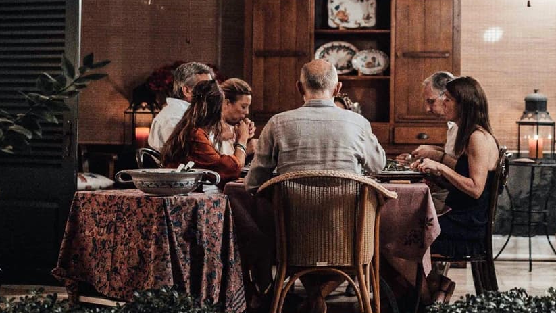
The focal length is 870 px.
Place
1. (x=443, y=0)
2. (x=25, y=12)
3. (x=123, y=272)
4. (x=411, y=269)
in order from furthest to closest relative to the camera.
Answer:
(x=443, y=0) → (x=25, y=12) → (x=411, y=269) → (x=123, y=272)

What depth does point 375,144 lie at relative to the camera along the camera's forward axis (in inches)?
166

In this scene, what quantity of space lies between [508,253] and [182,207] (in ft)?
14.8

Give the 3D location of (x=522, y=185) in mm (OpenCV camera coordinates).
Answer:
(2186, 259, 7653)

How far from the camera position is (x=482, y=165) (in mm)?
4650

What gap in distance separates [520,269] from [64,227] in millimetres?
3631

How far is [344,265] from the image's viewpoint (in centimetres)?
391

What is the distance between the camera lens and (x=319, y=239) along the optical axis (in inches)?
153

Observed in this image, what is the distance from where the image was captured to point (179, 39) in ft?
26.6

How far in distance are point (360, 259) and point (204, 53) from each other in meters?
4.53

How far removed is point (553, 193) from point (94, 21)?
4.53 metres

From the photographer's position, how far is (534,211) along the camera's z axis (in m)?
7.04

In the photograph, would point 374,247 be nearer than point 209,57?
Yes

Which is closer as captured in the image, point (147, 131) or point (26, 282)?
point (26, 282)

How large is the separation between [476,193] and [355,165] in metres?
0.92

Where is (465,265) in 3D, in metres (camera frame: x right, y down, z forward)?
(1.56, 0.91, 7.17)

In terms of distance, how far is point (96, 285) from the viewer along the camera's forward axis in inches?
165

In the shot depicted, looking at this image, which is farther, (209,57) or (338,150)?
(209,57)

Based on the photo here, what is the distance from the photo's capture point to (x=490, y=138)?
4743 millimetres

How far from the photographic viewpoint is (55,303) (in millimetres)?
2717

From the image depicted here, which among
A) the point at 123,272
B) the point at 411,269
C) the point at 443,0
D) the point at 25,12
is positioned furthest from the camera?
the point at 443,0

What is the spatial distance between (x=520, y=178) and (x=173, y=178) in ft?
15.0

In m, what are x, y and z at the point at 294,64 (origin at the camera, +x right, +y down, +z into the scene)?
(0.14, -0.78, 7.39)
